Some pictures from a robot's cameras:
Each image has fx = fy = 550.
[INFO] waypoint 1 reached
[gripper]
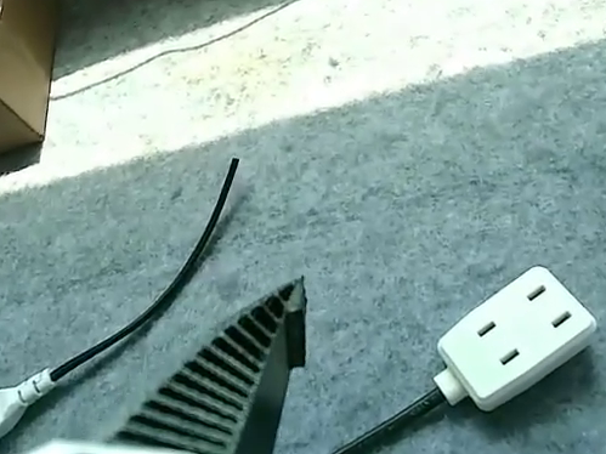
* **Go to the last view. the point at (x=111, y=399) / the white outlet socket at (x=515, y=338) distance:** 17.1cm
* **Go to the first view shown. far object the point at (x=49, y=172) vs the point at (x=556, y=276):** the point at (x=49, y=172)
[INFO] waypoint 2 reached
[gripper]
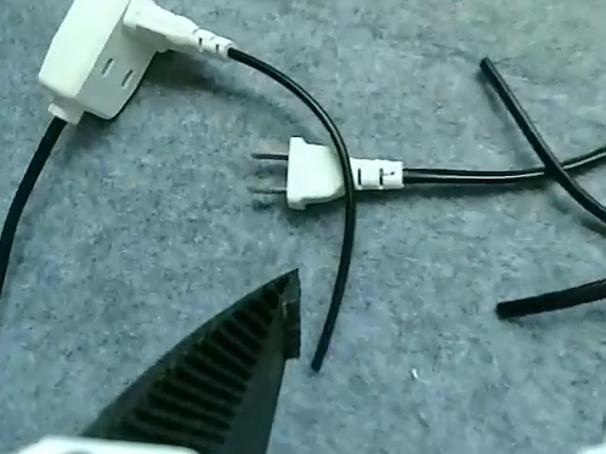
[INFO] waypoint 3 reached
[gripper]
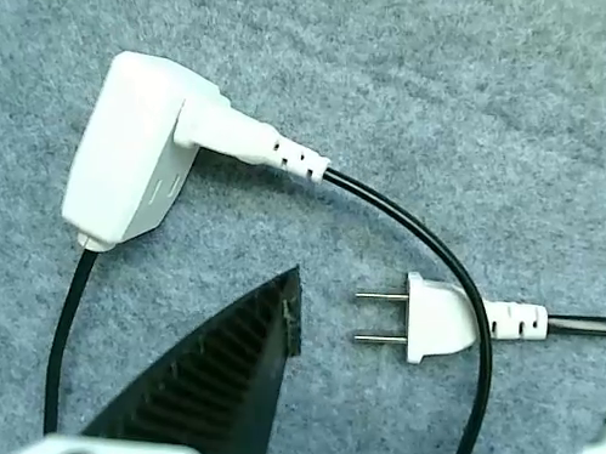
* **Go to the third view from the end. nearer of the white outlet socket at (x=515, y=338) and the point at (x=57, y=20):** the white outlet socket at (x=515, y=338)
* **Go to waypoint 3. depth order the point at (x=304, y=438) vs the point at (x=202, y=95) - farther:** the point at (x=304, y=438)
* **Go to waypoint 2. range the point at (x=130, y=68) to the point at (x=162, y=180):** 4.4cm
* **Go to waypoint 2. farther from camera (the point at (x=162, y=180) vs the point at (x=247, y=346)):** the point at (x=162, y=180)
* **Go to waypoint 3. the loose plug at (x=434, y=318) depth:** 15.0cm
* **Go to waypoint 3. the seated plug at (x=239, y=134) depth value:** 14.0cm
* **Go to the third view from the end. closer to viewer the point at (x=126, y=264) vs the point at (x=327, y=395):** the point at (x=327, y=395)
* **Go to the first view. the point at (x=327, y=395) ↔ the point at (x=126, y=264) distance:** 12.3cm
